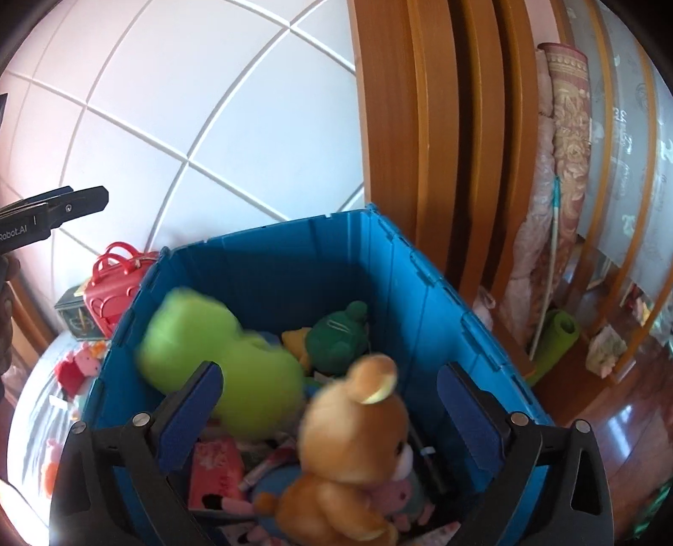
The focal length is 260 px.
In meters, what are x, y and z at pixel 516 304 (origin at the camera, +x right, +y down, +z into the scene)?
(0.666, 0.105, 0.796)

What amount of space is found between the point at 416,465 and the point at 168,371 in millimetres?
314

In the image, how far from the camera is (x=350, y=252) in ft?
1.66

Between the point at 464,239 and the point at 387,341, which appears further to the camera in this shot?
the point at 464,239

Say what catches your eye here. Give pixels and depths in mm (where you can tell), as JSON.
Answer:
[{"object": "brown bear plush", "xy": [357, 442]}, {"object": "red toy bag", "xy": [110, 277], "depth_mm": 501}, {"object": "dark green plush", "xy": [337, 336], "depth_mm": 423}, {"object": "blue plastic crate", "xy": [289, 251], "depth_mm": 475}]

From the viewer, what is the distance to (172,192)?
573mm

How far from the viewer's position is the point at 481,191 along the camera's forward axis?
55.5cm

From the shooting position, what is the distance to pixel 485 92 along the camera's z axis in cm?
41.5

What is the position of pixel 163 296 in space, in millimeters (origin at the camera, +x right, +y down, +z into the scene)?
(-276, 34, 353)

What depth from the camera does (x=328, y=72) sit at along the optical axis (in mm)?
490

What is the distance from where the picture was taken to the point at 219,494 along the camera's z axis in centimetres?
20.4

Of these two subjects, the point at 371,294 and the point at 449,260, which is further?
the point at 449,260

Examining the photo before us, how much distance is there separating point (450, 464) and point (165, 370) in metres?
0.35

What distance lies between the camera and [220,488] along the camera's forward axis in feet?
0.70

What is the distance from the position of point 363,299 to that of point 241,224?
1.278 feet

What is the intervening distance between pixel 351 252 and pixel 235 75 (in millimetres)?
507

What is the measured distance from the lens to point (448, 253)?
2.189 ft

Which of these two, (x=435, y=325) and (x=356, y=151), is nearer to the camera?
(x=435, y=325)
